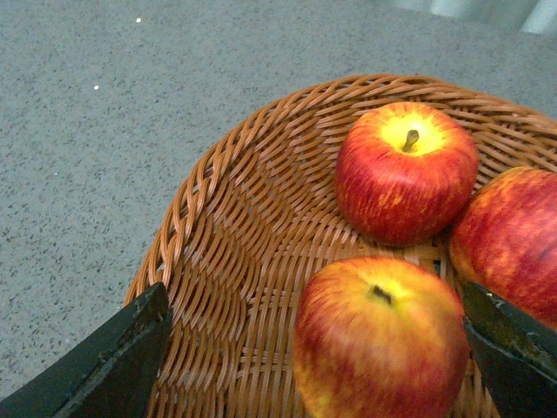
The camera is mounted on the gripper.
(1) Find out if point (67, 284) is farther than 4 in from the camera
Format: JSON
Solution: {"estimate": true}
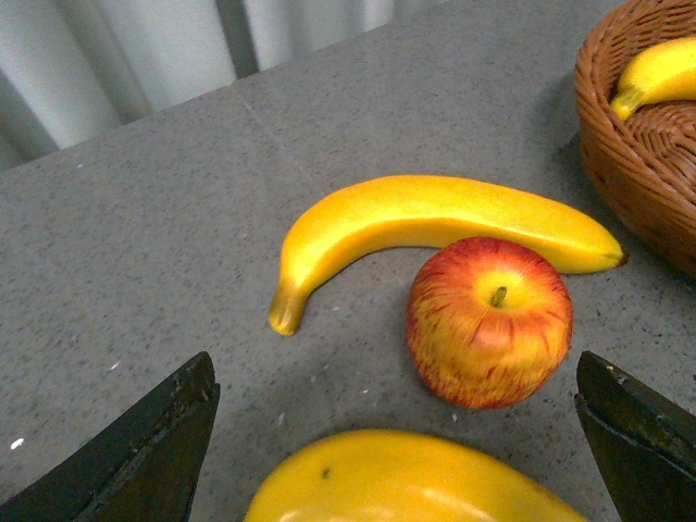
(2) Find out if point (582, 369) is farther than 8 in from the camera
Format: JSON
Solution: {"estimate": false}
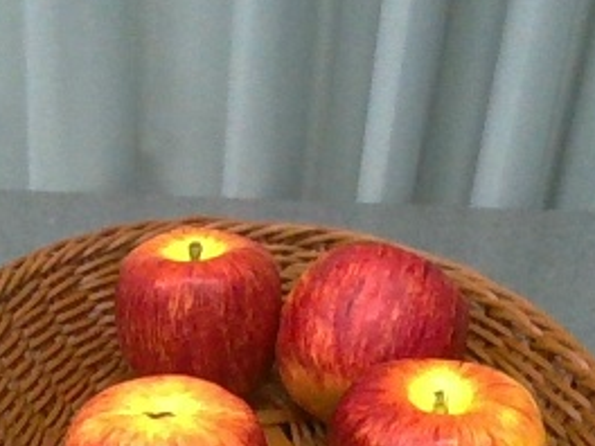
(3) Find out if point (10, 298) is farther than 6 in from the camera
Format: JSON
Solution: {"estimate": true}
